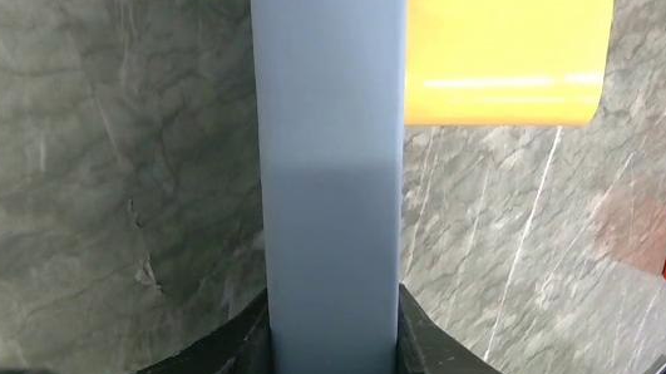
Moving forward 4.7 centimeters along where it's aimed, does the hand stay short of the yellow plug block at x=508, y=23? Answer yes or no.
No
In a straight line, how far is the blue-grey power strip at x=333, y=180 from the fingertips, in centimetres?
6.5
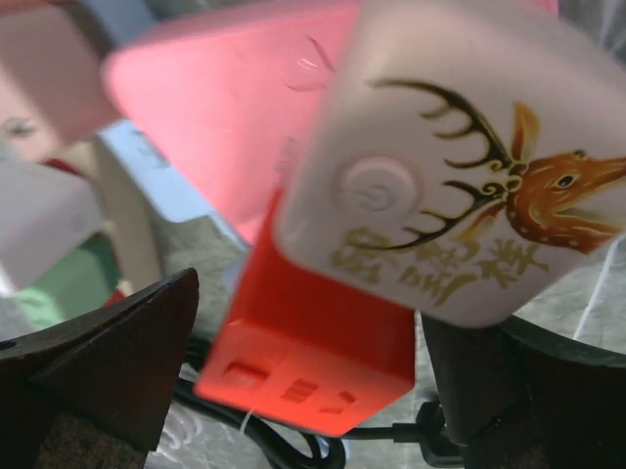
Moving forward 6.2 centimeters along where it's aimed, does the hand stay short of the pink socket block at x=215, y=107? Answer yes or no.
No
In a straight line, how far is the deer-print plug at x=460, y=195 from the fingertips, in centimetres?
9.2
